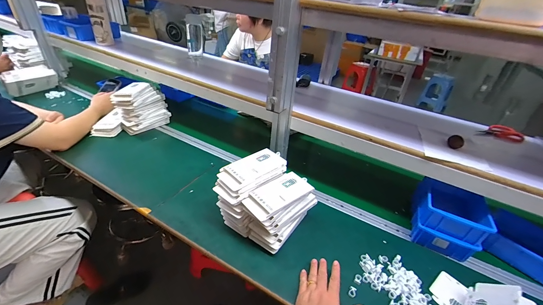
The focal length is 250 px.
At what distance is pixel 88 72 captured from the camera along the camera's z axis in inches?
50.68

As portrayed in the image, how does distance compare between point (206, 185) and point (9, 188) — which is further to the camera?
point (9, 188)

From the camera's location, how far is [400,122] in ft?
2.236

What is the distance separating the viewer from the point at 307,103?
0.817 meters

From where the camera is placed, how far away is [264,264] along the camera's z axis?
0.538 meters

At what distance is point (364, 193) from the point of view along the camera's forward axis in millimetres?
898

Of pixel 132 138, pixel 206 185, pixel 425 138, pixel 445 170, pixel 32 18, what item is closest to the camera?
pixel 445 170

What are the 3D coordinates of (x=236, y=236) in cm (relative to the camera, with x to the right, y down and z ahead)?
(-8.3, 20.0, 58.8)

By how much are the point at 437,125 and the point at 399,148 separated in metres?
0.193

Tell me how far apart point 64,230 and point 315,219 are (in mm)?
802

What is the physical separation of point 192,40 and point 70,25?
1.746ft

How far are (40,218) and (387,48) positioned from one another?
9.003 feet

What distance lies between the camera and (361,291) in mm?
503

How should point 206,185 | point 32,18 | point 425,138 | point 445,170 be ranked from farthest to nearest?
1. point 32,18
2. point 206,185
3. point 425,138
4. point 445,170

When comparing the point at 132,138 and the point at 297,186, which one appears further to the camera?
the point at 132,138

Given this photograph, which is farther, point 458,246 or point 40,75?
point 40,75

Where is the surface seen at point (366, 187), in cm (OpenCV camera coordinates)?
(34.1, 12.7, 88.1)

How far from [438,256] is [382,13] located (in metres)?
0.558

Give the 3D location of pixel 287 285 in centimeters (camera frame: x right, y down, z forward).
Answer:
(3.2, 27.1, 50.3)

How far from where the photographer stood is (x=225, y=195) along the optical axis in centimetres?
54.8

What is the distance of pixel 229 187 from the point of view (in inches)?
21.23

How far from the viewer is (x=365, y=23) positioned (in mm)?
512

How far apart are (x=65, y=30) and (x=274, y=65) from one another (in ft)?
3.484
